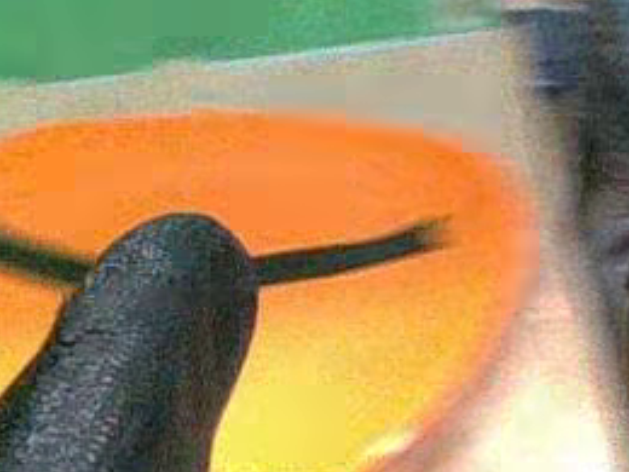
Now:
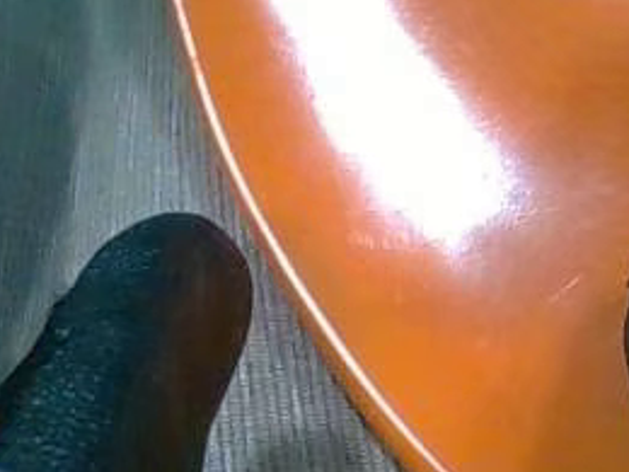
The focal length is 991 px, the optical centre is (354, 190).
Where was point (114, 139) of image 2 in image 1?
out of view
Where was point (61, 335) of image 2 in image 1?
on the gripper
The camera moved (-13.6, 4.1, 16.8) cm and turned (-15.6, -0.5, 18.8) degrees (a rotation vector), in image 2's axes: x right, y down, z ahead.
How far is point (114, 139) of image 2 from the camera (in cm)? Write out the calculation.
Match in image 1: out of view, so can't triangulate
Depth ≈ 16.5 cm
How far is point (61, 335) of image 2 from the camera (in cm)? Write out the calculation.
Match in image 1: it moves with the camera, so can't triangulate
Depth ≈ 7.8 cm
